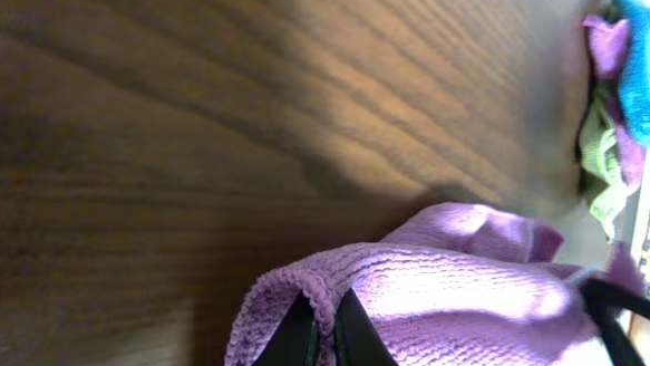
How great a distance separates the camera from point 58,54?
7.2cm

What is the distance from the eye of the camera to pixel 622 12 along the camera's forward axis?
0.35 meters

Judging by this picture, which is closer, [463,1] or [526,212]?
[463,1]

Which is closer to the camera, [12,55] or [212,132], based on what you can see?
[12,55]

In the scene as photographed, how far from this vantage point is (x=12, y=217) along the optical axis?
0.07 m

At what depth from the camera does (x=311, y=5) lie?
0.11 m

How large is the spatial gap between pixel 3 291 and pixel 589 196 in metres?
0.47

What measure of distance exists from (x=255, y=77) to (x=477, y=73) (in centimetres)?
14.5

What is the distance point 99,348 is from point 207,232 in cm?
3.6

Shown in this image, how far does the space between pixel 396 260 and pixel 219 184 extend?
6.3 centimetres

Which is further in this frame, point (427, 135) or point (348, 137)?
point (427, 135)

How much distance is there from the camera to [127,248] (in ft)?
0.28

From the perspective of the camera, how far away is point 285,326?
71mm

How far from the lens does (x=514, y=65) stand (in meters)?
0.23

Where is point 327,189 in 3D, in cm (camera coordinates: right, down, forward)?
(0.1, 0.2, 13.1)

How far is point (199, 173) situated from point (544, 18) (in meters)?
0.28

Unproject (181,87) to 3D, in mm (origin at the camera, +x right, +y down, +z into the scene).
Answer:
(-36, -24, 90)

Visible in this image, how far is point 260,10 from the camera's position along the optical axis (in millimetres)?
102

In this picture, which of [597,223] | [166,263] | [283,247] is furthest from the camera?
[597,223]

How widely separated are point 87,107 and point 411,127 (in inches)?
4.90

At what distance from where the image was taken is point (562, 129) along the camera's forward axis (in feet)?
1.08

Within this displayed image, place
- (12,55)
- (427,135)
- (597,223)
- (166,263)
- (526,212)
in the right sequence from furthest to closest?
(597,223)
(526,212)
(427,135)
(166,263)
(12,55)

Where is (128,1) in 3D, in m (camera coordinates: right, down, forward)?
(-0.044, -0.040, 0.079)
